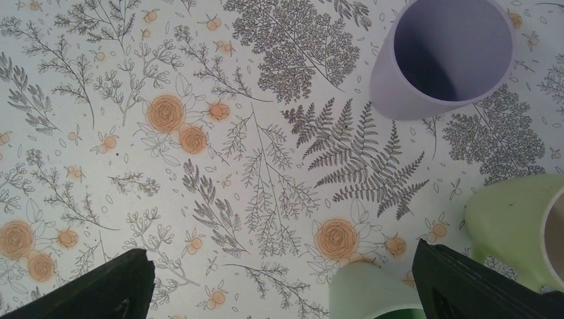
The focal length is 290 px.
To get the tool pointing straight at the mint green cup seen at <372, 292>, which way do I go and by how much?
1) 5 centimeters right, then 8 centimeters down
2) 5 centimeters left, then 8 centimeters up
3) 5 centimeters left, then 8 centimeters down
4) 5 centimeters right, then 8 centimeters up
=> 1
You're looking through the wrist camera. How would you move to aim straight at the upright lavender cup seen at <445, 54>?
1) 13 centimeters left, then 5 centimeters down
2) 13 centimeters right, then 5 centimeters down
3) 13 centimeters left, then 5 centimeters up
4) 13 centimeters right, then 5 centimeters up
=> 4
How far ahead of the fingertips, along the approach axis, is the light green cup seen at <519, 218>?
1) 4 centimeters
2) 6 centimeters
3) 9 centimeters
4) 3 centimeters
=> 3
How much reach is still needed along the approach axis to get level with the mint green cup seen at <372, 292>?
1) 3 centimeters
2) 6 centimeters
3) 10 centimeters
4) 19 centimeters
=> 2
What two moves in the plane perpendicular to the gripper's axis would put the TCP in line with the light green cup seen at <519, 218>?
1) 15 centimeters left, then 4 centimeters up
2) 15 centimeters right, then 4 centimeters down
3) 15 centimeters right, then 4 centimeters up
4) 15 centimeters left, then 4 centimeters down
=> 2
